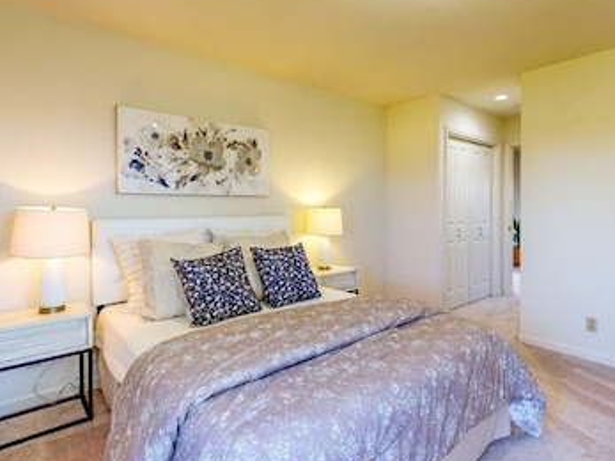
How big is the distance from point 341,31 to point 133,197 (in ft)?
5.99

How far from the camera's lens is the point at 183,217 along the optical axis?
10.2 feet

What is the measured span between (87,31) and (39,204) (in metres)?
1.15

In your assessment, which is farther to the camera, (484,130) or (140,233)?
(484,130)

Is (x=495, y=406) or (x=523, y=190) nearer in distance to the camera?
(x=495, y=406)

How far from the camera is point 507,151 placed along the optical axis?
506 cm

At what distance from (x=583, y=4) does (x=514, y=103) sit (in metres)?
2.29

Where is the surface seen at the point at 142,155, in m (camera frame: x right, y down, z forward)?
(-1.13, -0.54, 2.94)

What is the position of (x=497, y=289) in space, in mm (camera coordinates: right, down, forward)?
(2483, 755, 5168)

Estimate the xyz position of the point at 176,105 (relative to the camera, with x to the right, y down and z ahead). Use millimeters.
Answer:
(-958, -943, 3090)

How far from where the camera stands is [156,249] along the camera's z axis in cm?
250

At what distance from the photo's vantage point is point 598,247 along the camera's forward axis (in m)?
2.96

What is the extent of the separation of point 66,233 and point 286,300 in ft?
4.17

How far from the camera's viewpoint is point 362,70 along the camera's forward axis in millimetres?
3375

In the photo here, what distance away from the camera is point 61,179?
268 cm

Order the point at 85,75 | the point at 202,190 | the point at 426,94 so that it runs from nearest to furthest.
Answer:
the point at 85,75 → the point at 202,190 → the point at 426,94

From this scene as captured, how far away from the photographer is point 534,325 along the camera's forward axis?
340 cm

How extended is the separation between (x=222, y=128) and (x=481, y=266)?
3.51 meters

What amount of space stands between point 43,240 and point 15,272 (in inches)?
19.4

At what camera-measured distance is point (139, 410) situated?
1.53 metres

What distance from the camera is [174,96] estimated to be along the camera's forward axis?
3.08 m

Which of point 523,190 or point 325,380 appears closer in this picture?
point 325,380

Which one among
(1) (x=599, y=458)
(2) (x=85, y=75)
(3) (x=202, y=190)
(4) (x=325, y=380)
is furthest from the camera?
(3) (x=202, y=190)
